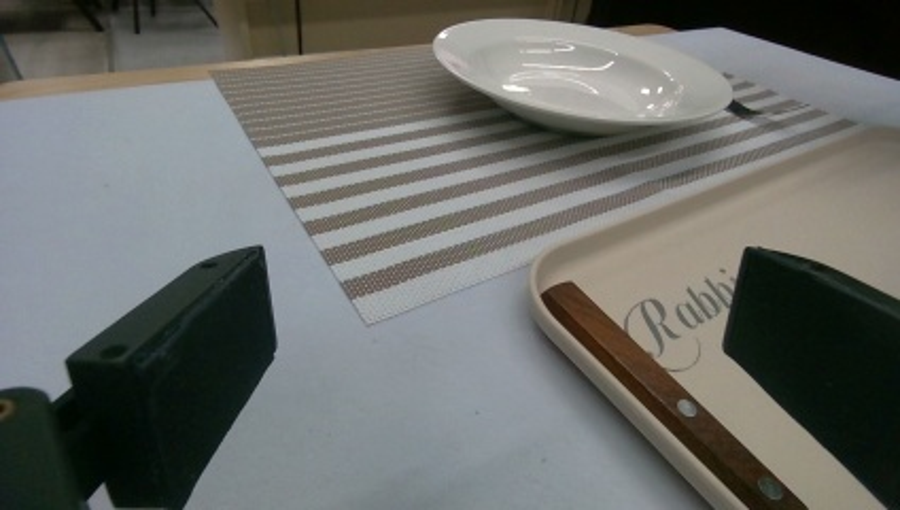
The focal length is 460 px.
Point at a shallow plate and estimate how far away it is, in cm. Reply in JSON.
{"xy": [589, 79], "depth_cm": 38.9}
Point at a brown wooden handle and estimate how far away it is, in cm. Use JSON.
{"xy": [703, 436], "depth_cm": 13.5}
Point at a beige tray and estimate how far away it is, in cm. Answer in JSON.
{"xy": [811, 207], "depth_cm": 26.8}
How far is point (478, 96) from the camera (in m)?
0.359
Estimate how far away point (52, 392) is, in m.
0.144
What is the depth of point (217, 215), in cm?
21.9
